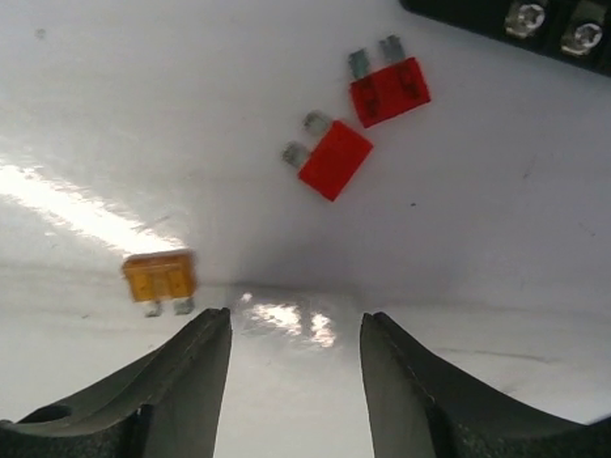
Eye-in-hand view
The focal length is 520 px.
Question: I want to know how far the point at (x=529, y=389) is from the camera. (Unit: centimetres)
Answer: about 17.1 cm

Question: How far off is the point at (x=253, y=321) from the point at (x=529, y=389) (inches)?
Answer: about 3.8 in

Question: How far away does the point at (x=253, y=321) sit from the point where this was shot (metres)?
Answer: about 0.158 m

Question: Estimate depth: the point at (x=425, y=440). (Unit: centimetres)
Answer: about 7.5 cm

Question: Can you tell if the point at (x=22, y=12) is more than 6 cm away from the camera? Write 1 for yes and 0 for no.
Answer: 1

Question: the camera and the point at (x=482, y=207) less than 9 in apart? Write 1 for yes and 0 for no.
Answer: 1

